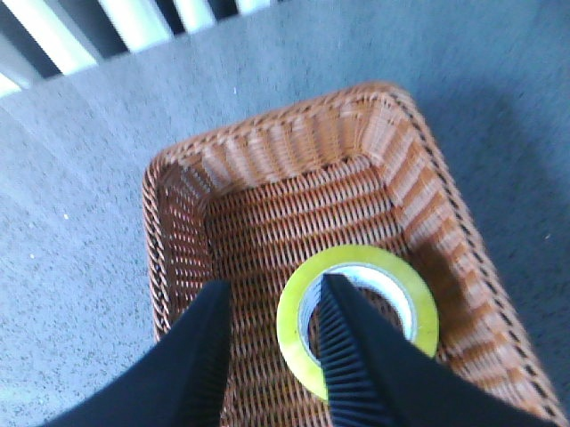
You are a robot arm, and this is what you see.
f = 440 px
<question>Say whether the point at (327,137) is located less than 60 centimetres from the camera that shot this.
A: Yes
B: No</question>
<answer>A: Yes</answer>
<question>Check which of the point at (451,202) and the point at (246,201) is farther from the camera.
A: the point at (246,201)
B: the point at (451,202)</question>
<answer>A: the point at (246,201)</answer>
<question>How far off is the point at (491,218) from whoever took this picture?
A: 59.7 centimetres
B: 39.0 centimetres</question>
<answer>B: 39.0 centimetres</answer>
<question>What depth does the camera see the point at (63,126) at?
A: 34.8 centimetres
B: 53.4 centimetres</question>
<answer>B: 53.4 centimetres</answer>
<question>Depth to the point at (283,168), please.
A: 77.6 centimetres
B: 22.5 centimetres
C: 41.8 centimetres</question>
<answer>C: 41.8 centimetres</answer>
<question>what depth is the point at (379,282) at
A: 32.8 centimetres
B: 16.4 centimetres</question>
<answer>A: 32.8 centimetres</answer>
